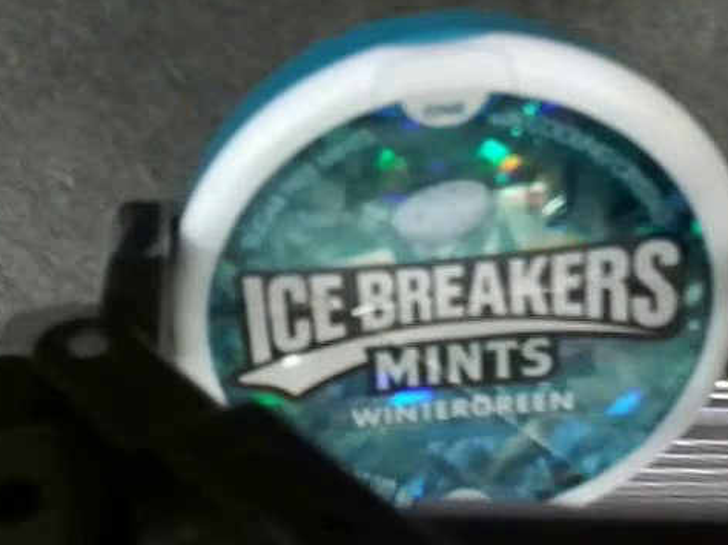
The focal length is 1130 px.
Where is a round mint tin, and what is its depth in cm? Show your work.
Position in the image: (463, 284)
Edge pixels: (234, 121), (703, 399)
Size in the image = √((703 - 234)² + (399 - 121)²) = 545 px
Actual size ≈ 7.6 cm
Distance from the camera = focal length × actual size / size in the image = 1130 × 7.6 / 545 = 15.8 cm
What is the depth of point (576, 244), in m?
0.148
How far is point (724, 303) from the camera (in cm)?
15.0
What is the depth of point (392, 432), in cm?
16.0
